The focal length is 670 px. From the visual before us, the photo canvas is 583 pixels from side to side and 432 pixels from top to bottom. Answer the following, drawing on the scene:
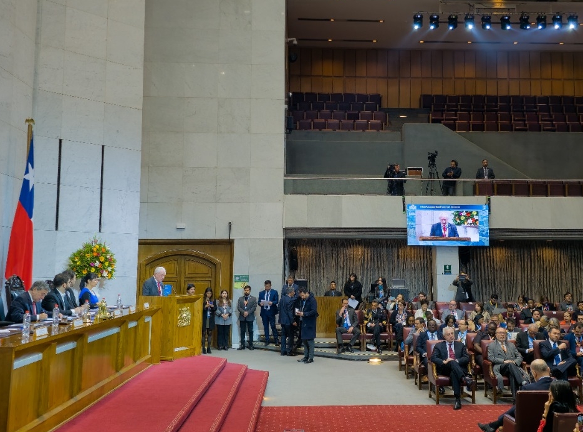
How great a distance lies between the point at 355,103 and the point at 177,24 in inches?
341

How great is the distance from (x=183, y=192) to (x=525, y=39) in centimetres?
1551

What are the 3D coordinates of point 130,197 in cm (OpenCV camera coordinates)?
(-316, -36, 1339)

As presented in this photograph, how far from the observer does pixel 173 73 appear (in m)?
16.3

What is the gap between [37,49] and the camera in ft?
40.6

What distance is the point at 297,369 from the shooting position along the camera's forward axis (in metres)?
11.9

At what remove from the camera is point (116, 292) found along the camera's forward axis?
519 inches

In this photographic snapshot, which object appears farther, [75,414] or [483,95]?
[483,95]

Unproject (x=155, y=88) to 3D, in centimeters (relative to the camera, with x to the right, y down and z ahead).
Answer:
(-325, -306, 1623)

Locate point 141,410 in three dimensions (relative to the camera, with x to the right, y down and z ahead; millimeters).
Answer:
(-1442, 1884, 6664)

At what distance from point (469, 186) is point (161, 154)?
25.0 feet

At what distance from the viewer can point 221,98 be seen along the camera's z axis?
1628 cm

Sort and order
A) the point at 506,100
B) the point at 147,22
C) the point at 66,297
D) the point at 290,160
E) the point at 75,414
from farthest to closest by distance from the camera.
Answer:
the point at 506,100 > the point at 290,160 > the point at 147,22 > the point at 66,297 > the point at 75,414

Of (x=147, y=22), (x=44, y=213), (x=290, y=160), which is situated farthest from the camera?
(x=290, y=160)

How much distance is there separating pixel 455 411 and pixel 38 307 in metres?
5.33

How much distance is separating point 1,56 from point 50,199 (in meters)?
2.74

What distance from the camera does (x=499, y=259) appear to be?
18075 mm

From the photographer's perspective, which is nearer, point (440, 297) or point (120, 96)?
point (120, 96)

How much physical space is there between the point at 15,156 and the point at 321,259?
863 cm

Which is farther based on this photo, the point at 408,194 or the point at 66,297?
the point at 408,194

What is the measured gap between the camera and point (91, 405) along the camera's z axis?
22.0 ft

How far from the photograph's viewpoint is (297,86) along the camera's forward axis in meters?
26.2

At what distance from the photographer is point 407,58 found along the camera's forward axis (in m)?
26.2
